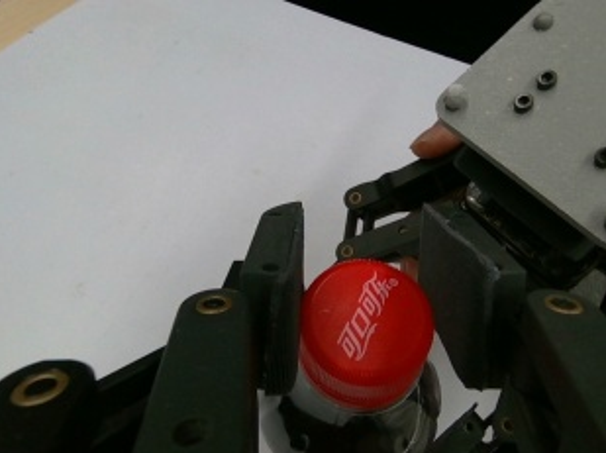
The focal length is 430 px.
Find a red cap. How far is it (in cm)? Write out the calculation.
Position in the image: (365, 308)
Endpoints: (366, 261), (366, 408)
Apparent size = 408 - 261 = 147 px
Real size: about 3.3 cm
Depth = focal length * real size / apparent size = 430 * 3.3 / 147 = 9.7 cm
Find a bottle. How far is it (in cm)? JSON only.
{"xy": [352, 422], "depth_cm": 10.5}
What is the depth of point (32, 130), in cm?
33.0
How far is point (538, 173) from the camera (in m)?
0.103
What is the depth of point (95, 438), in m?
0.062
